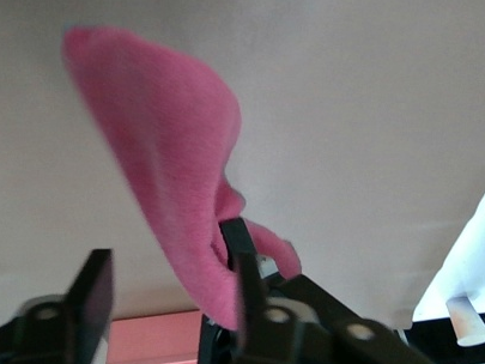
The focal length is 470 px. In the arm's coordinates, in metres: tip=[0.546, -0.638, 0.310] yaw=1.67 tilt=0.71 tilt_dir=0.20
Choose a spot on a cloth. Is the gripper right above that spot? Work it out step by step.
Cloth: at (163, 141)
Spot straight below the gripper: (166, 168)
Gap right in the image ~ 0.000 m
Gap up in the image ~ 0.009 m
Image right, in the arm's axes = (cos(yaw), sin(yaw)) = (cos(1.67), sin(1.67)) = (-0.099, 0.995)
Image up, in the arm's axes = (-sin(yaw), cos(yaw)) = (-0.995, -0.099)
Move = gap right * image right + gap up * image up = 0.000 * (-0.099, 0.995) + 0.009 * (-0.995, -0.099) = (-0.009, -0.001) m
Goal = tip + move = (0.546, -0.638) + (-0.009, -0.001) = (0.537, -0.639) m
Distance to move = sqrt((-0.009)**2 + (-0.001)**2) = 0.009 m
Lined up (within 0.02 m)? 0.009 < 0.02, so yes
